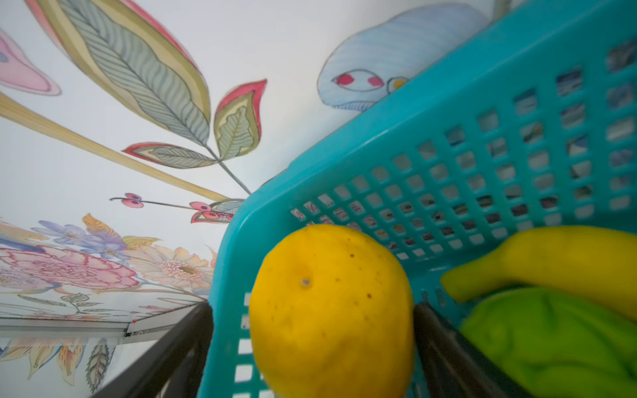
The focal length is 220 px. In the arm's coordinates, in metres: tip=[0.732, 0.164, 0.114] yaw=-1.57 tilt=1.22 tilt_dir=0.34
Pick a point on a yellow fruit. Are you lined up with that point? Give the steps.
Yellow fruit: pixel (331, 309)
Spot straight below the gripper: (307, 315)
Offset right in the image ≈ 0.017 m
Offset up in the image ≈ -0.001 m
Image right, in the arm's axes = (cos(yaw), sin(yaw)) = (cos(-1.57), sin(-1.57)) = (0.001, -1.000)
Image up, in the arm's axes = (-sin(yaw), cos(yaw)) = (1.000, 0.001)
Move = offset right × image right + offset up × image up = 0.017 × (0.001, -1.000) + (-0.001) × (1.000, 0.001) = (-0.001, -0.017) m
Goal = tip + move = (0.732, 0.164) + (-0.001, -0.017) = (0.731, 0.147) m
Distance to move = √((-0.001)² + (-0.017)²) = 0.017 m
Lined up (within 0.02 m)? 0.017 < 0.02, so yes
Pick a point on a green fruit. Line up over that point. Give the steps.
Green fruit: pixel (551, 338)
Spot straight below the gripper: (307, 315)
Offset right in the image ≈ 0.073 m
Offset up in the image ≈ -0.010 m
Image right, in the arm's axes = (cos(yaw), sin(yaw)) = (cos(-1.57), sin(-1.57)) = (0.001, -1.000)
Image up, in the arm's axes = (-sin(yaw), cos(yaw)) = (1.000, 0.001)
Move = offset right × image right + offset up × image up = 0.073 × (0.001, -1.000) + (-0.010) × (1.000, 0.001) = (-0.010, -0.073) m
Goal = tip + move = (0.732, 0.164) + (-0.010, -0.073) = (0.722, 0.091) m
Distance to move = √((-0.010)² + (-0.073)²) = 0.074 m
Lined up already (within 0.02 m)? 0.074 ≥ 0.02, so no
